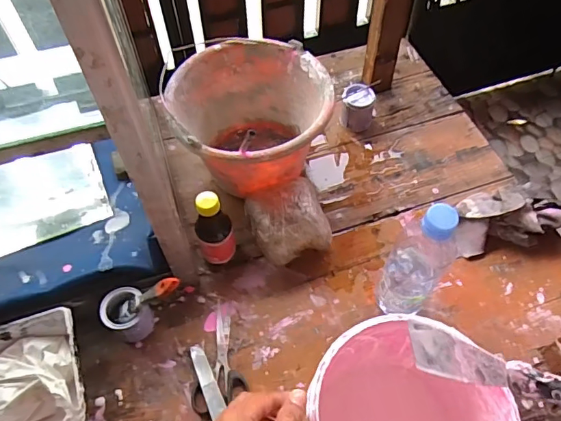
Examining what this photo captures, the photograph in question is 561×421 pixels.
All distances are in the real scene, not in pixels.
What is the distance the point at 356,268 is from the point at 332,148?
0.800ft

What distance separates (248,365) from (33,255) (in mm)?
342

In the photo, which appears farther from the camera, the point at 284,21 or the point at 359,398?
the point at 284,21

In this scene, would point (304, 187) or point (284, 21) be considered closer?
point (304, 187)

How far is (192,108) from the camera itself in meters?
0.76

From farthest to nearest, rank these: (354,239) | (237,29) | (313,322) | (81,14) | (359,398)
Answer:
(237,29), (354,239), (313,322), (359,398), (81,14)

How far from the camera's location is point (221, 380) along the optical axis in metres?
0.62

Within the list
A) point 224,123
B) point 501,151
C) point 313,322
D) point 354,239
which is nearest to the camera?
point 313,322

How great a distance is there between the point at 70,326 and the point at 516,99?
1911mm

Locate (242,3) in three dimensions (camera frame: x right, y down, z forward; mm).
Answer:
(-101, -550, 1277)

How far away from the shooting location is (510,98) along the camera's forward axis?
76.57 inches

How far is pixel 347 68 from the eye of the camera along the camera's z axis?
0.95m

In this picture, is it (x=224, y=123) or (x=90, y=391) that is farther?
(x=224, y=123)

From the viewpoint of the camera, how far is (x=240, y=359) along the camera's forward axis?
64.3cm

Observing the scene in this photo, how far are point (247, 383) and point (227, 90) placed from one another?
46.6 cm

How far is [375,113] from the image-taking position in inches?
34.59

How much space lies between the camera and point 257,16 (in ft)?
4.32

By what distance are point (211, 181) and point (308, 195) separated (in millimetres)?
192

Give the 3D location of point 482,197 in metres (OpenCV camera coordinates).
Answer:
(0.309, -0.020, 0.730)

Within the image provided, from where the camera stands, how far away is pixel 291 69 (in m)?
0.77

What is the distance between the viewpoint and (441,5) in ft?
4.98

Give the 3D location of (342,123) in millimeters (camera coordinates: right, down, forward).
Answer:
(112, -157, 864)

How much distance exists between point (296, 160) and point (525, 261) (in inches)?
14.72
